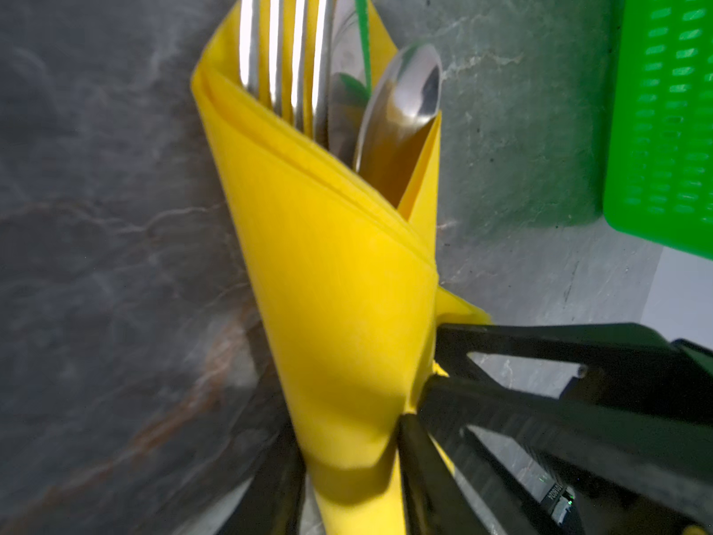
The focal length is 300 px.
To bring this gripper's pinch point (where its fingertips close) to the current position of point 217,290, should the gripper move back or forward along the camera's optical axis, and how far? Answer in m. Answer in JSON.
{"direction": "back", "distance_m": 0.023}

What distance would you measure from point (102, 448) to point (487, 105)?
0.501 feet

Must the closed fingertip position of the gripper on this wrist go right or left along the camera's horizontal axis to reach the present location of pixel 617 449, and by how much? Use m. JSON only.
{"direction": "right", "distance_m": 0.064}

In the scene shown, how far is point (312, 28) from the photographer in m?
0.065

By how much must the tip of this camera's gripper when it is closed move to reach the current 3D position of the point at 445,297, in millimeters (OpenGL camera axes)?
(40, 38, -29)

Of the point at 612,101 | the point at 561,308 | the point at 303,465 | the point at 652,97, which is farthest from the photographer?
the point at 561,308

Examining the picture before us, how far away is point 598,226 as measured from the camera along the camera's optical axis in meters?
0.235

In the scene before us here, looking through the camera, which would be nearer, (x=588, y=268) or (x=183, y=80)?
(x=183, y=80)

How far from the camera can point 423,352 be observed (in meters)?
0.091

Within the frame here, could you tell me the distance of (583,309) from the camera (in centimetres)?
26.1

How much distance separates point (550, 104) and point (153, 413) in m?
0.192

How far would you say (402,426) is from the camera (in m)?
0.086

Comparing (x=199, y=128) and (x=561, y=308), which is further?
(x=561, y=308)

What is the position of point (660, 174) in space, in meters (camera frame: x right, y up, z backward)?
(0.175, 0.050, -0.179)

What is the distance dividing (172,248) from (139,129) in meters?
0.022

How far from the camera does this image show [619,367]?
11.2cm

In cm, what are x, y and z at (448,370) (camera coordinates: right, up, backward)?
(4.0, -4.2, -13.3)

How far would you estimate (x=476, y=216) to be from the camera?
0.131m

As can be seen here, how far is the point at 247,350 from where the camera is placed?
0.263 feet

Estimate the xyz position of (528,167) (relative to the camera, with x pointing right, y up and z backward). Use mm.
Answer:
(83, 45, -147)

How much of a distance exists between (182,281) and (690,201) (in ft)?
0.828

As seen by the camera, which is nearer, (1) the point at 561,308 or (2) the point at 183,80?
(2) the point at 183,80

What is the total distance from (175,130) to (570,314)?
0.283 metres

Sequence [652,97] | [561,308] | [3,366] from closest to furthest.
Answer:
[3,366], [652,97], [561,308]

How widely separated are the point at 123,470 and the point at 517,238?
0.174 metres

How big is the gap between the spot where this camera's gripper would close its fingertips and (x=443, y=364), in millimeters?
57

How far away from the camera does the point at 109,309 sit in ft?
0.194
